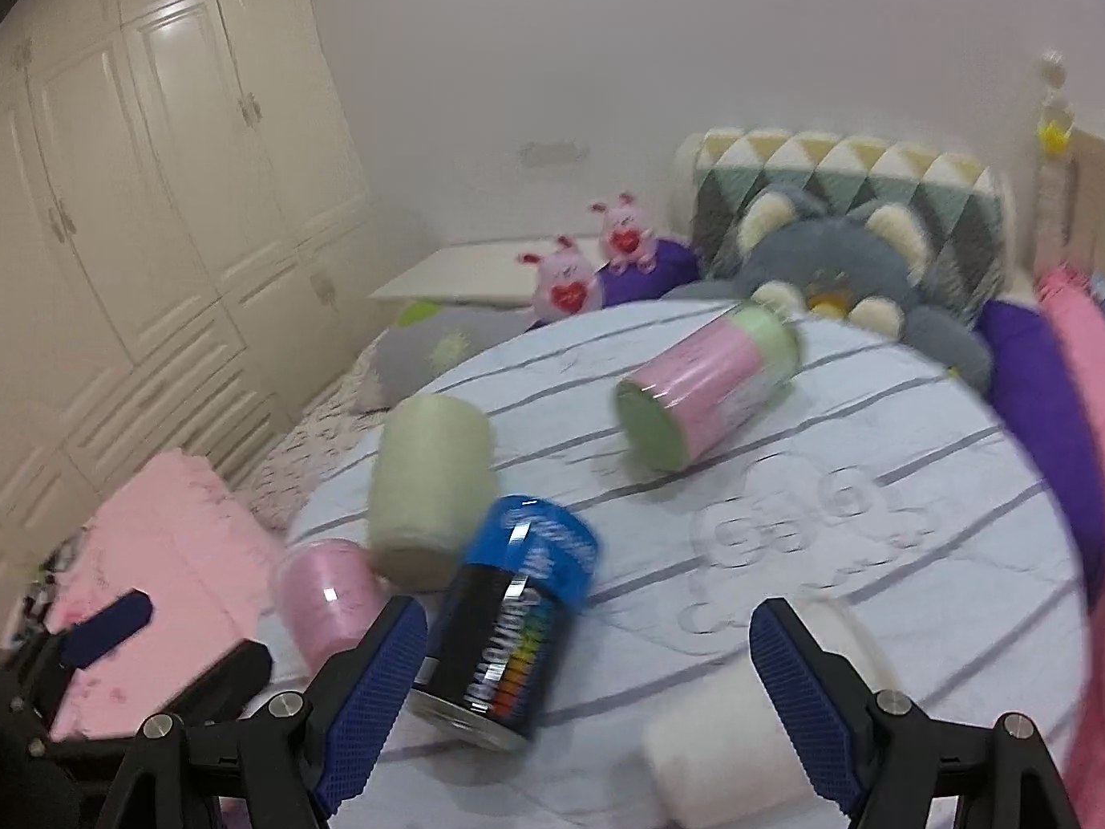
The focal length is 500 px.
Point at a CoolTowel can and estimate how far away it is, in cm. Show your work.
Location: (516, 593)
Opposite edges: (445, 596), (565, 644)
Size in the image = √((565 - 445)² + (644 - 596)²) = 129 px
Real size ≈ 5.6 cm
Distance = focal length × real size / size in the image = 500 × 5.6 / 129 = 21.7 cm
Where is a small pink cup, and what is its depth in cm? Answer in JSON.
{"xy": [329, 597], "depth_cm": 22.1}
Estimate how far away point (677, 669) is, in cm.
21.8
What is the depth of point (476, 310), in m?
1.20
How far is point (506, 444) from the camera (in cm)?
36.2
